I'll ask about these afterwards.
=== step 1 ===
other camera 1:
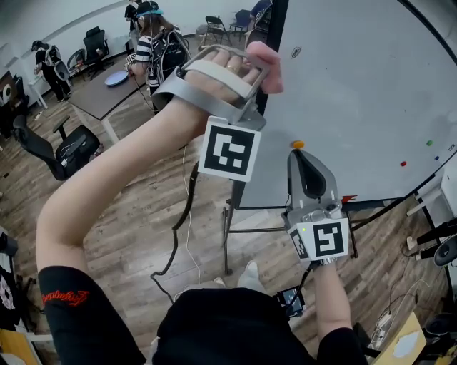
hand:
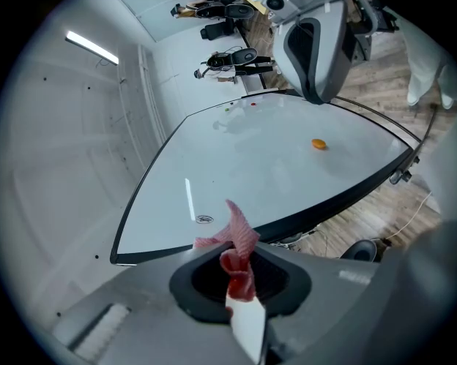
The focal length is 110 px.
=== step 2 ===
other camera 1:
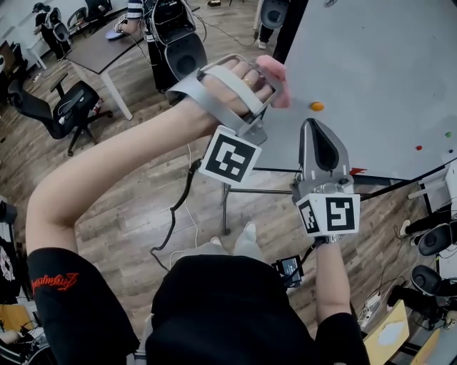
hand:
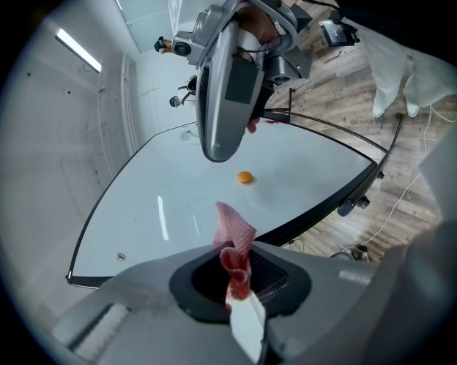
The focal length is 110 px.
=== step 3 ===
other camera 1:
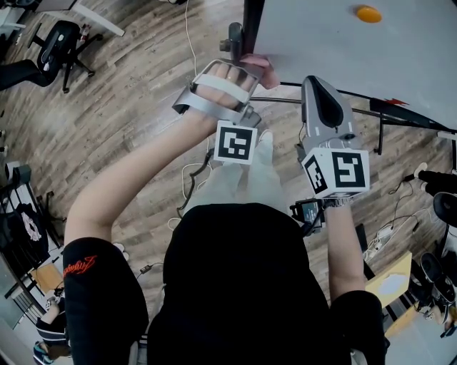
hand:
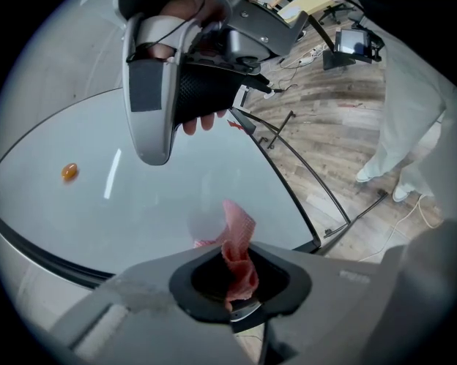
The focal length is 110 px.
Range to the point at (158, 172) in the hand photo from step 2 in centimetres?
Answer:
Depth: 29.8 centimeters.
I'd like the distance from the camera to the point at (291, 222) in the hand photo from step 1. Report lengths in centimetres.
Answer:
Approximately 11.2 centimeters.
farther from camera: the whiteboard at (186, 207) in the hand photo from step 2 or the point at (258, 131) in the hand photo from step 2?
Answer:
The point at (258, 131) in the hand photo from step 2, by depth.
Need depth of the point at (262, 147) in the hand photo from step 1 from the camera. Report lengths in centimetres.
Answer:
Roughly 23.3 centimeters from the viewpoint.
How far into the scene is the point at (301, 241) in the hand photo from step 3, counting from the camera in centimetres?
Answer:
Maybe 16.2 centimeters.
